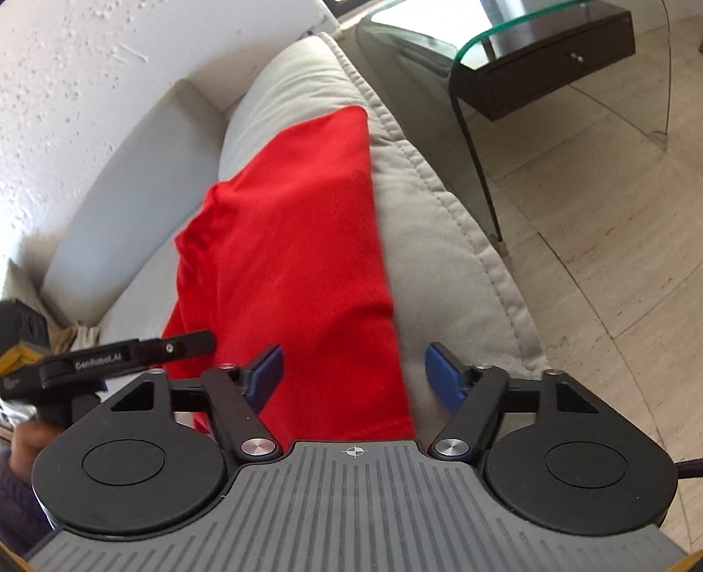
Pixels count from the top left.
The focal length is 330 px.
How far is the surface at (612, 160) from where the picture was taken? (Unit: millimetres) 719 mm
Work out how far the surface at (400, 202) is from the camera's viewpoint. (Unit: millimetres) 232 mm
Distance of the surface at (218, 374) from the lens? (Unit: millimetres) 90 mm
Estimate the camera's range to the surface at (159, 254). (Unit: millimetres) 644 mm
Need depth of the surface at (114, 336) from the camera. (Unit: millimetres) 584 mm
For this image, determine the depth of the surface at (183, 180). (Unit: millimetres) 615 mm
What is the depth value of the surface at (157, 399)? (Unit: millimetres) 69 mm
